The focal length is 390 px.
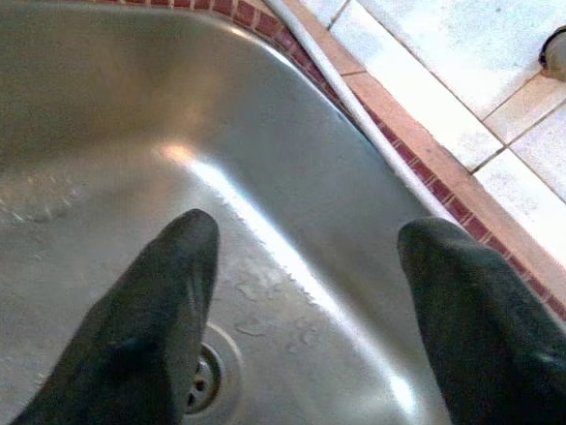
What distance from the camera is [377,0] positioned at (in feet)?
1.095

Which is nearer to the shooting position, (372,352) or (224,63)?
(224,63)

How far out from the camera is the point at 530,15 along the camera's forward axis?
28.5 centimetres

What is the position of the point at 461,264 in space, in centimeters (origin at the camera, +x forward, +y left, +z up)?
(7.3, -3.4, -1.0)

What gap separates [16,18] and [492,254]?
0.229 meters

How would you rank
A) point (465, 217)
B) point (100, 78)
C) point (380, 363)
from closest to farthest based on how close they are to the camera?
point (100, 78), point (465, 217), point (380, 363)

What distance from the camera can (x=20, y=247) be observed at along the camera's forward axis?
25.7cm

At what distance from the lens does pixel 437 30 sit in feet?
1.046

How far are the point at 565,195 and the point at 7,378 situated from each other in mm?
411

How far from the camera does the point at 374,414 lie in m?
0.327

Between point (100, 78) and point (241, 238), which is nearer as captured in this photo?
point (100, 78)

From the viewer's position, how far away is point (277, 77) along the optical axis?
0.993ft

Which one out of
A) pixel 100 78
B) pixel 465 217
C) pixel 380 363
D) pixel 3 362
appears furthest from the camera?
pixel 380 363

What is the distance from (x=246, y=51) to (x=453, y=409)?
279 mm

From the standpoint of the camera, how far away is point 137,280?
6.7cm

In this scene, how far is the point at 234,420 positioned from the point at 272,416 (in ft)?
0.100

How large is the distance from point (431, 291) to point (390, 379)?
0.967ft

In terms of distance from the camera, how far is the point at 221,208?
1.166 ft

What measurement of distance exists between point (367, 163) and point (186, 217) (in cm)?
22.2

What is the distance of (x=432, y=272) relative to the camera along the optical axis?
0.271 feet

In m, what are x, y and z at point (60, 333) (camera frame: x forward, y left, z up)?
(0.244, 0.142, -0.077)

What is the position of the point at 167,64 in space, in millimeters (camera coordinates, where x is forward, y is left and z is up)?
(279, 84, 108)
